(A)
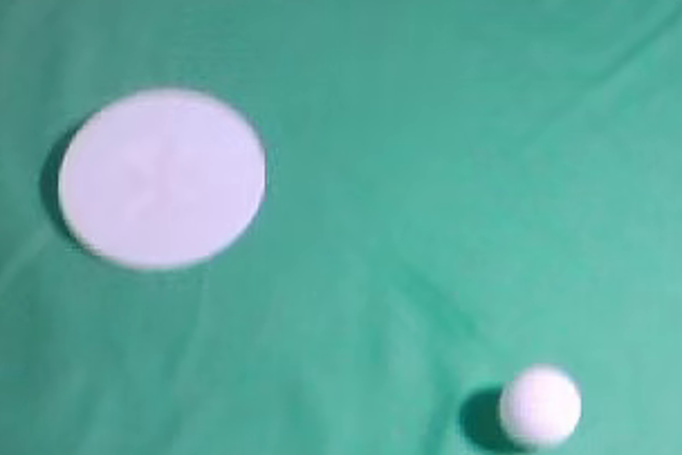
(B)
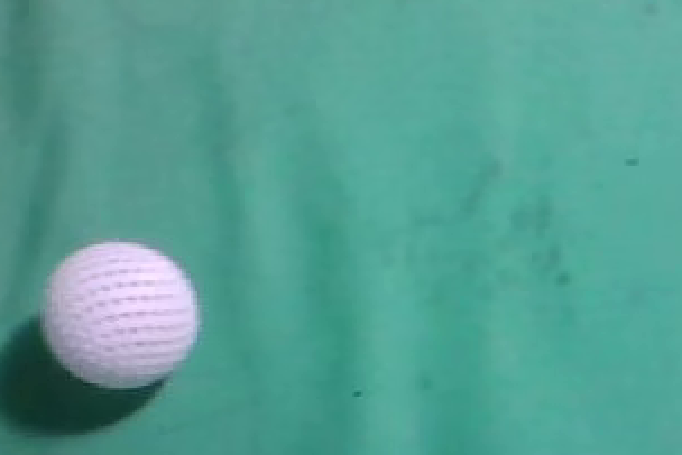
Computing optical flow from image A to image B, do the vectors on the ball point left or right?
left

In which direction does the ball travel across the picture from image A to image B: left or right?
left

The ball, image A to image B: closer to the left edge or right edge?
left edge

